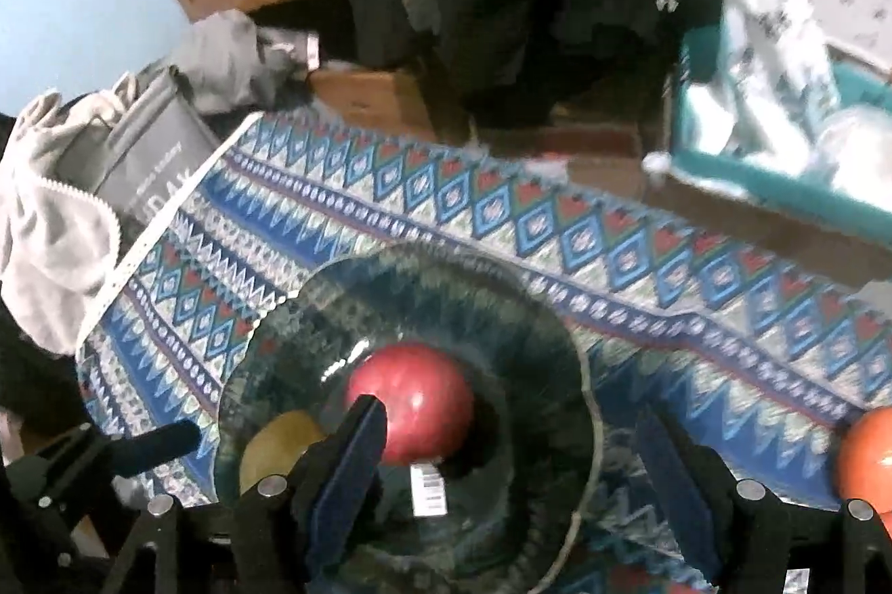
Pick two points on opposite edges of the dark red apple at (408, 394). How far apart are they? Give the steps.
Physical size ≈ 6.6 cm
Edges: (378, 349), (449, 454)
Size in the image = √((449 − 378)² + (454 − 349)²) = 127 px
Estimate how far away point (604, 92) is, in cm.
70.3
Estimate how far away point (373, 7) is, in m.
0.46
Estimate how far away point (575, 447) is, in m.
0.20
